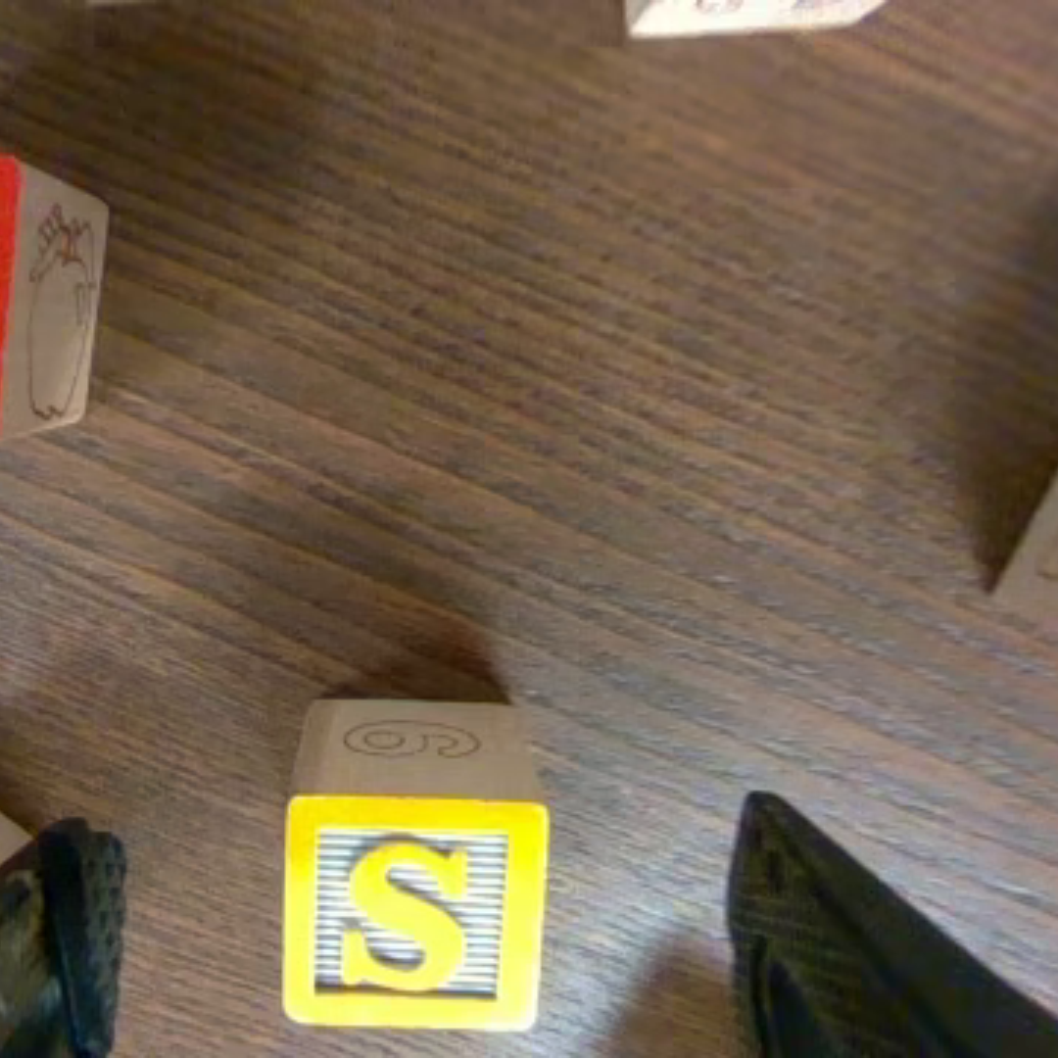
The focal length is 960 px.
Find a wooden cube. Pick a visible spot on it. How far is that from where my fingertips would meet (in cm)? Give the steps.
Where the fingertips would meet: pixel (385, 868), depth ≈ 9.5 cm
Wooden cube: pixel (412, 812), depth ≈ 11.2 cm
Ahead = object depth − fingertip depth = 11.2 − 9.5 = 1.7 cm
Right of the fingertips ≈ 0.3 cm
Down from the fingertips ≈ -0.1 cm
Distance = √(ahead² + right² + down²) = √(1.7² + 0.3² + (-0.1)²) = 1.7 cm
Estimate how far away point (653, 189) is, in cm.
13.0
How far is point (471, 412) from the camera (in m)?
0.135
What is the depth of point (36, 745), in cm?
14.4
